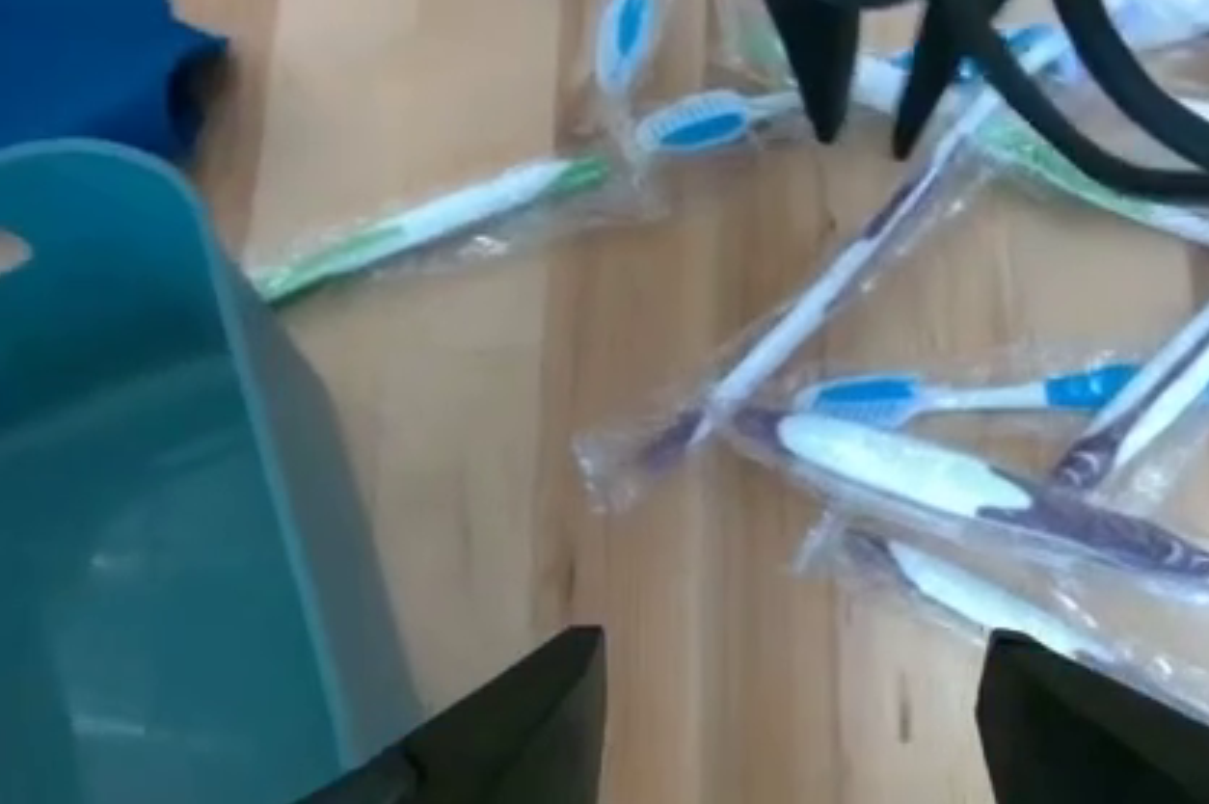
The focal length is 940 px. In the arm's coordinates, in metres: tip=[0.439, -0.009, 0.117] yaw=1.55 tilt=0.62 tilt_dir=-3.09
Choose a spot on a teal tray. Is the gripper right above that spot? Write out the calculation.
Teal tray: at (41, 198)
Where the gripper would land: (773, 710)
Gap right in the picture: about -0.152 m
Gap up in the picture: about 0.101 m
Picture right, in the arm's axes = (cos(yaw), sin(yaw)) = (cos(1.55), sin(1.55)) = (0.021, 1.000)
Picture up, in the arm's axes = (-sin(yaw), cos(yaw)) = (-1.000, 0.021)
Move = gap right * picture right + gap up * picture up = -0.152 * (0.021, 1.000) + 0.101 * (-1.000, 0.021) = (-0.104, -0.150) m
New position = tip + move = (0.439, -0.009) + (-0.104, -0.150) = (0.335, -0.159) m
Length of the move = sqrt((-0.104)^2 + (-0.150)^2) = 0.183 m
Lined up (within 0.02 m)? 0.183 >= 0.02, so no
